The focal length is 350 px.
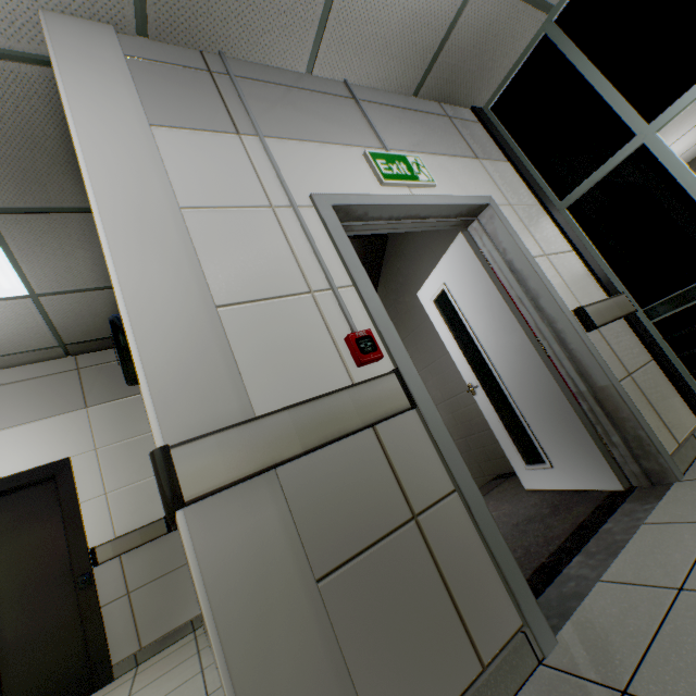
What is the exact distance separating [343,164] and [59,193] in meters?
1.98

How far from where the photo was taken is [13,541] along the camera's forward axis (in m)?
3.37

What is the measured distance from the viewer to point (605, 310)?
2492mm

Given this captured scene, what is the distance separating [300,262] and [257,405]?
0.71 meters

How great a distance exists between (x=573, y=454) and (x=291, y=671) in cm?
231

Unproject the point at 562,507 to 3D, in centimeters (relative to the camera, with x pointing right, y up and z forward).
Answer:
(146, -109, 237)

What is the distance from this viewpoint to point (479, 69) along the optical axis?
9.60 feet

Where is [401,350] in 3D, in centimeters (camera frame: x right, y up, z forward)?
(25, -1, 158)

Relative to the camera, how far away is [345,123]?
90.4 inches

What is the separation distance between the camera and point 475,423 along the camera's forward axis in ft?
13.7

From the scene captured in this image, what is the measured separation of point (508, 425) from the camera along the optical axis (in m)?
3.03

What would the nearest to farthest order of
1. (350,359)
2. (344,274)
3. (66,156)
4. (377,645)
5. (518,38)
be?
1. (377,645)
2. (350,359)
3. (344,274)
4. (66,156)
5. (518,38)

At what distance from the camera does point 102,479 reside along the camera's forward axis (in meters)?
3.77

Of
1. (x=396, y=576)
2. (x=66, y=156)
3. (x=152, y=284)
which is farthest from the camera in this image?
(x=66, y=156)

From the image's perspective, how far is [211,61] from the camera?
2.01m

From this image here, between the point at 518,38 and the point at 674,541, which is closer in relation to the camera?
the point at 674,541

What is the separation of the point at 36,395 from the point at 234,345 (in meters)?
4.00

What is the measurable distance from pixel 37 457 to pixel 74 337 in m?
1.29

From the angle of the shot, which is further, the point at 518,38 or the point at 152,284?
the point at 518,38

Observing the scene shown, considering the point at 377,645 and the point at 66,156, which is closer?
the point at 377,645

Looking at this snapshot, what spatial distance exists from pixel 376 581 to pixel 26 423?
4.36 meters

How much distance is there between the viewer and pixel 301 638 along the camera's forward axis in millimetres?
967

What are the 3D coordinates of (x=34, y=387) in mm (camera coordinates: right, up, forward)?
(-3495, -442, 3877)
